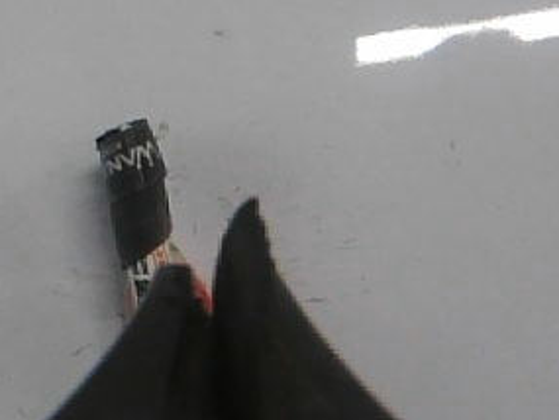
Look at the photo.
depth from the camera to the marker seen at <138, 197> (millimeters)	310
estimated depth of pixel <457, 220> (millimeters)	339
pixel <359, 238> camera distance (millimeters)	340
